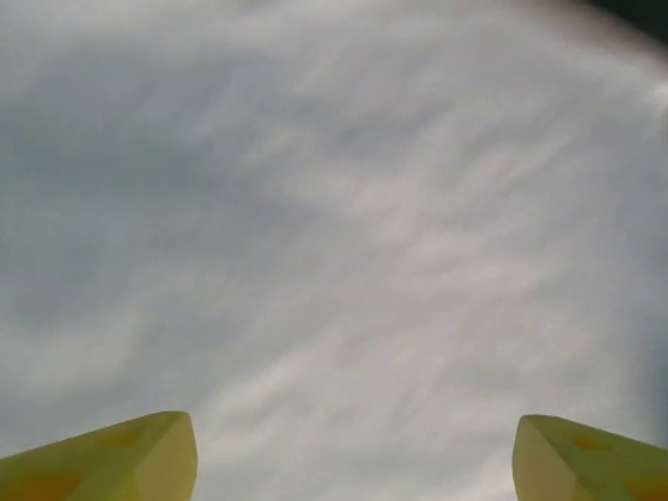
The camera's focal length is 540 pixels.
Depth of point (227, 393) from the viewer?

Approximately 9.4 inches.

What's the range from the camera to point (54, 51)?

Approximately 9.8 inches.

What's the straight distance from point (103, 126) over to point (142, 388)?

Approximately 4.7 inches.

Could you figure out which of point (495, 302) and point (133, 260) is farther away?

Point (495, 302).

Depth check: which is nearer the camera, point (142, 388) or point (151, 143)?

Point (142, 388).

